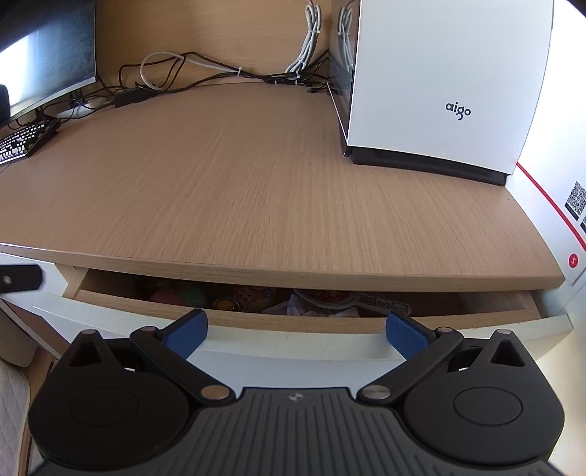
> What depth does the camera see point (383, 86) at, in cm? Leave out the unit.
20.0
> In this picture, how far from the camera is the desktop near (256, 183), in cm? Leave out the unit.
23.0
> Where along the depth axis is the white aigo computer case near (440, 92), counting from the camera, in cm? Leave out the unit.
19.5
> Which of point (403, 190) and point (372, 273) is at the greater distance from the camera?
point (403, 190)
> As seen in the photo, which lies farther from the camera: point (74, 179) or point (342, 261)?
point (74, 179)
> From the camera, how far is point (378, 78), in cm? Leave out the unit.
19.5
> What's the depth of point (249, 256) in this frame, in cm? Leave out the unit.
17.7
> Estimate, in the real 3D scene, the distance from the desktop near (256, 183) to the white aigo computer case near (440, 92). [cm] Leave out the unit.
19.0
